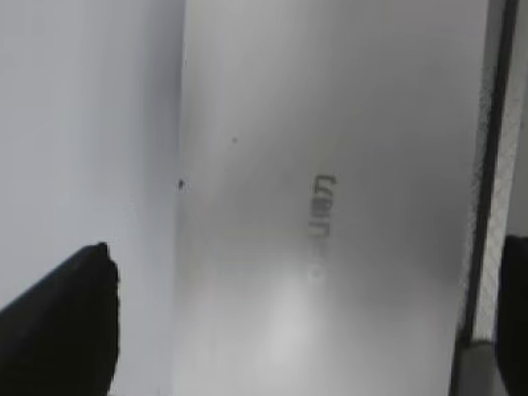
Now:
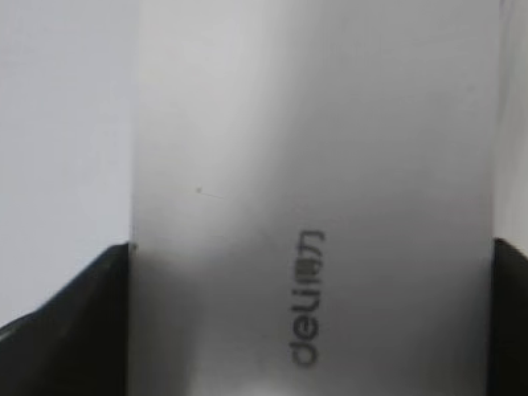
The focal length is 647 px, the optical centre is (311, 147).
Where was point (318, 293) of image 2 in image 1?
moved
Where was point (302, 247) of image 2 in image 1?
moved
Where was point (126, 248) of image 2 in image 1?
on the gripper
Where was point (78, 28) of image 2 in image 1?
out of view
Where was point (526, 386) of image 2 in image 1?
on the gripper
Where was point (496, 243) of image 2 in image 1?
on the gripper
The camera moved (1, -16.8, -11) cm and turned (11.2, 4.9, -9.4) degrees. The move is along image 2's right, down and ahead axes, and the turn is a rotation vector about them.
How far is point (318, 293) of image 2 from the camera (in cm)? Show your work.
In image 1: it moved, so can't triangulate
Depth ~ 10.5 cm
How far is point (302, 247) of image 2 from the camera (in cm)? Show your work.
In image 1: it moved, so can't triangulate
Depth ~ 10.5 cm
